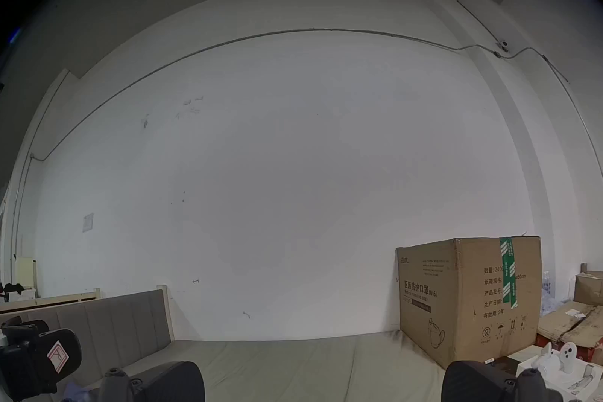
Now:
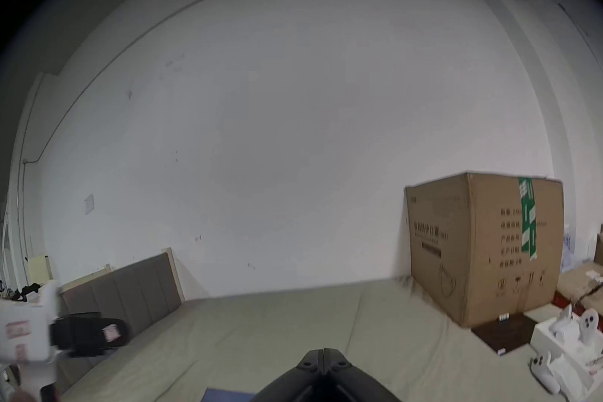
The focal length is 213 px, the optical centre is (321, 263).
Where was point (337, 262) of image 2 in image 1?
[331, 316]
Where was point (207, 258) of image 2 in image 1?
[202, 301]
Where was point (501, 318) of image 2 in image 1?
[486, 362]
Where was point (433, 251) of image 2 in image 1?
[423, 307]
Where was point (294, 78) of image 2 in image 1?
[302, 138]
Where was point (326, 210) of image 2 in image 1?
[323, 267]
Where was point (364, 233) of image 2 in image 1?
[357, 289]
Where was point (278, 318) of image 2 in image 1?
[274, 367]
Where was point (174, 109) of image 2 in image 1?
[186, 148]
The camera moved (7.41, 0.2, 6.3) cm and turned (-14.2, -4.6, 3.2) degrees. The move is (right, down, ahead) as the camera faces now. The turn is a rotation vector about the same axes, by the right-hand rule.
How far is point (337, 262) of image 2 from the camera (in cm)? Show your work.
Match in image 1: (331, 316)
Lens distortion: small
With the camera's turn undone = (331, 316) rotated by (14.2, 4.6, -3.2) degrees = (349, 261)
Shift in x = 349 - 337 = 12 px
Pixels from centre = 349 - 321 = 28 px
Depth = (focal length × move right - pixels from centre × move ahead) / shift = (213 × 7.41 - 28 × 6.3) / 12 = (1578.33 - 176.4) / 12 = 1401.93 / 12 = 116.8 cm
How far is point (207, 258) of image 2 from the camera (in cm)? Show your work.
Match in image 1: (202, 301)
Lens distortion: too large to triangulate
Depth ≈ 123.0 cm
